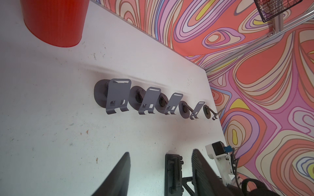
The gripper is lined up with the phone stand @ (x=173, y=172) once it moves 53mm to the right and 284mm down.
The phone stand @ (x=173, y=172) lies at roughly 359mm from the camera.
